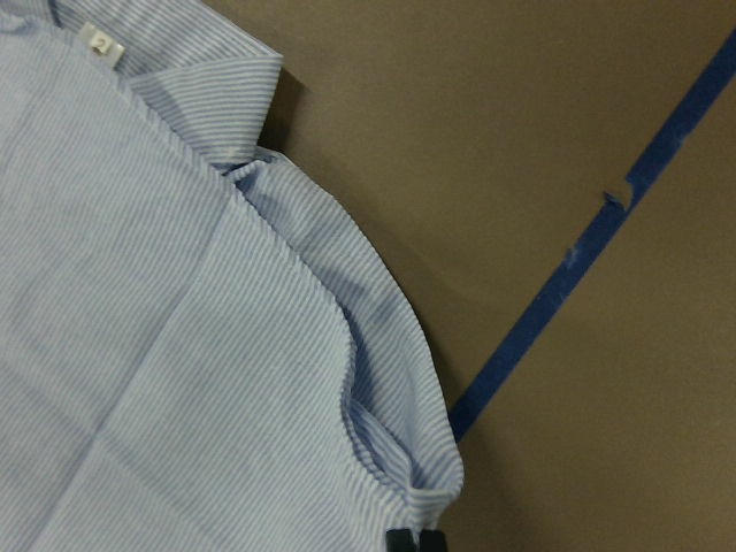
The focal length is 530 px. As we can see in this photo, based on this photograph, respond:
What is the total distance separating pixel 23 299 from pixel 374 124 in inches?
7.26

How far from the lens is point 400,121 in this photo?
223mm

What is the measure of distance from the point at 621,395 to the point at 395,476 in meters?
0.093

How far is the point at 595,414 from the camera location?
0.208 metres

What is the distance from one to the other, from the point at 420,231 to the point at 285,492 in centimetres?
12.9

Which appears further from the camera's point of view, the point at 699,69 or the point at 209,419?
the point at 209,419

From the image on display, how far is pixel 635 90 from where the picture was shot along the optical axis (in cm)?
20.6

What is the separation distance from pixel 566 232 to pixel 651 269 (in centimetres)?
3.4

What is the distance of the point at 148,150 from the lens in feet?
0.786

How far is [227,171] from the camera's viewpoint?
0.237 metres

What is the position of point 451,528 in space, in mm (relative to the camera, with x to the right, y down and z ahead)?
(34, 104, 218)

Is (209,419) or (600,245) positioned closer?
(600,245)

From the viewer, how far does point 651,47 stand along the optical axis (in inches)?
8.07

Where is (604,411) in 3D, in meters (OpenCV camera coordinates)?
(0.091, 0.053, 0.207)

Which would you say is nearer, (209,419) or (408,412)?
(408,412)

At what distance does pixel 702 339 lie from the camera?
7.92 inches

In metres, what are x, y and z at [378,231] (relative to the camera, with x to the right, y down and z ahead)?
(0.004, -0.018, 0.224)

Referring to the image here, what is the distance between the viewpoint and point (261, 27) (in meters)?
0.233

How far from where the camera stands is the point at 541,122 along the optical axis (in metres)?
0.212

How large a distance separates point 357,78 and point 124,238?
127mm

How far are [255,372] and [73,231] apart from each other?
0.359 feet
